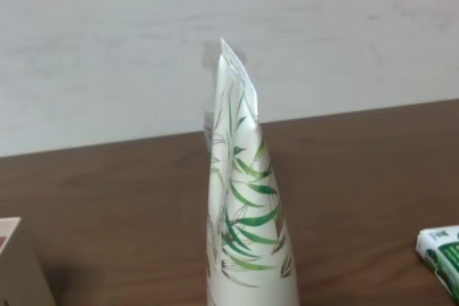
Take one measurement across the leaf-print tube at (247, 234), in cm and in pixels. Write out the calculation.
Actual span ≈ 3.2 cm
Edge pixels: (209, 236), (287, 232)
Span in pixels = √((287 - 209)² + (236 - 232)²) = 78 px
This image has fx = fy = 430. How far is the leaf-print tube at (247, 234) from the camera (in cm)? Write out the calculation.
Depth = focal length × actual span / span in pixels = 430 × 3.2 / 78 = 17.6 cm
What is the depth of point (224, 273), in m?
0.176
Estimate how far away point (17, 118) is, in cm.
57.2
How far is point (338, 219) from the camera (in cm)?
40.5
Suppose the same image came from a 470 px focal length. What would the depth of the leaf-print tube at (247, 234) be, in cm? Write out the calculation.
Depth = focal length × actual span / span in pixels = 470 × 3.2 / 78 = 19.3 cm
